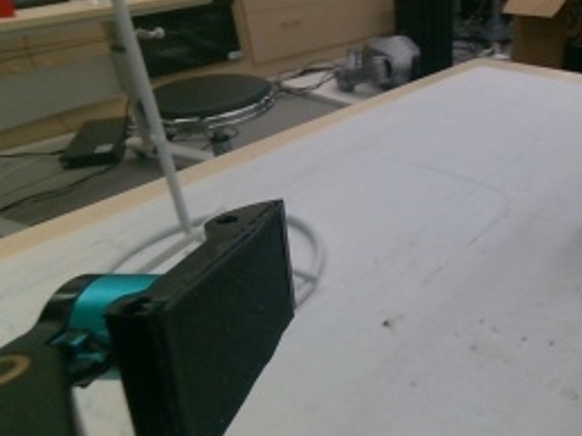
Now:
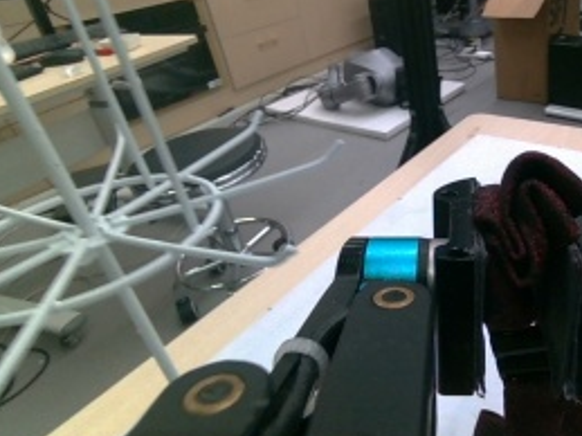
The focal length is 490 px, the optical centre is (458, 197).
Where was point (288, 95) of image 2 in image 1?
[305, 75]
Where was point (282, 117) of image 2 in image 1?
[295, 94]
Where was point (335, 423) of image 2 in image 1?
on the gripper
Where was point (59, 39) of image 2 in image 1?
out of view
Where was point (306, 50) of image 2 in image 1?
[328, 35]
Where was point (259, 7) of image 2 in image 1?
out of view
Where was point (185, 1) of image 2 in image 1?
out of view
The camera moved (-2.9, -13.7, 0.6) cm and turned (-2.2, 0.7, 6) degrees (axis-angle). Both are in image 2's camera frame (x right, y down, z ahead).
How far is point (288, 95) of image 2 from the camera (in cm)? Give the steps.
Match in image 1: (305, 75)
Lens distortion: small
Corrected for the turn = (305, 75) rotated by (2.2, -0.7, -6) degrees = (284, 72)
Disparity in y = 72 - 95 = -23 px
Pixels from centre = 72 - 197 = -125 px
Depth = (focal length * move down - pixels from centre * move ahead) / disparity = (490 * (-13.7) - (-125) * 0.6) / (-23) = (-6713 - (-75)) / (-23) = -6638 / (-23) = 288.6 cm
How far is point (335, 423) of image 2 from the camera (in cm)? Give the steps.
Match in image 1: it moves with the camera, so can't triangulate
Depth: about 4.9 cm
